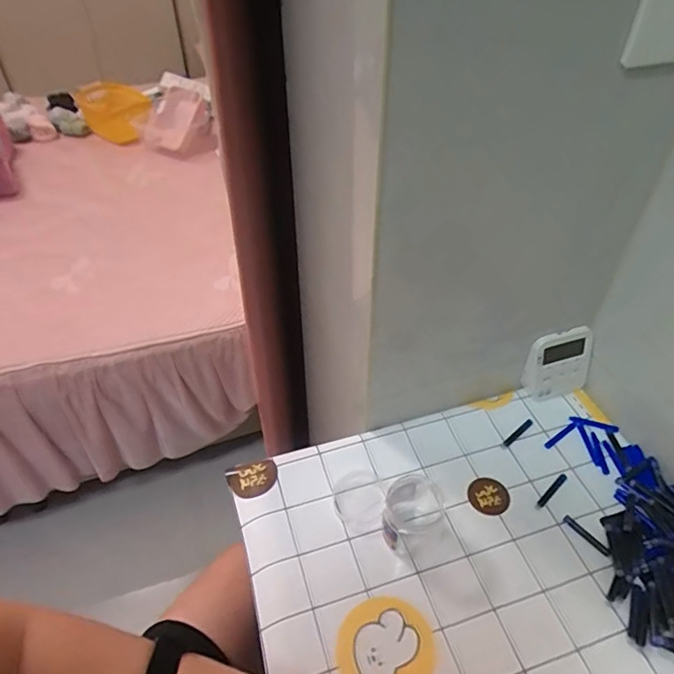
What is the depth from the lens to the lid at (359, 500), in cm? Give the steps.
Edges: (358, 470), (358, 523)
Actual size across the line of sight ≈ 5.3 cm
Size in pixels = 523 − 470 = 53 px
Focal length ≈ 530 px
Depth = focal length × actual size / size in pixels = 530 × 5.3 / 53 = 53.0 cm
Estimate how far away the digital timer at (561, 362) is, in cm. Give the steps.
Edges: (557, 333), (557, 396)
Actual size across the line of sight ≈ 7.1 cm
Size in pixels = 396 − 333 = 63 px
Depth = focal length × actual size / size in pixels = 530 × 7.1 / 63 = 59.7 cm
